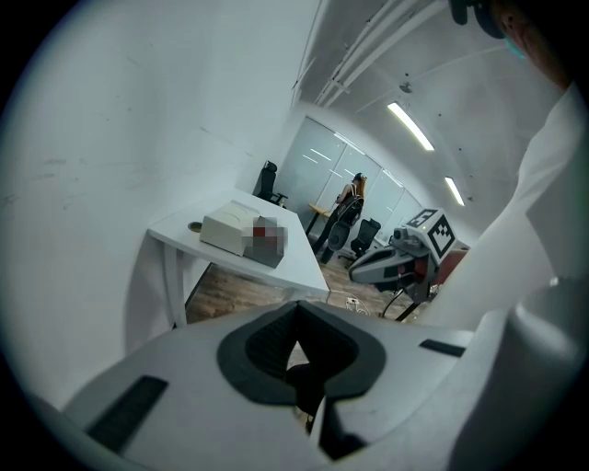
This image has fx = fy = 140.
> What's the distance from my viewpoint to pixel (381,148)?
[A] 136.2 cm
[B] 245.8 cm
[B]
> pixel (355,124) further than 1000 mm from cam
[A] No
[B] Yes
[B]
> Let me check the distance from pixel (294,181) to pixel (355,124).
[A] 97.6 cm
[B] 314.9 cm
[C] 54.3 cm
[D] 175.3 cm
[D]
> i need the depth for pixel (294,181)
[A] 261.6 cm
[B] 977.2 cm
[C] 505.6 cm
[A]
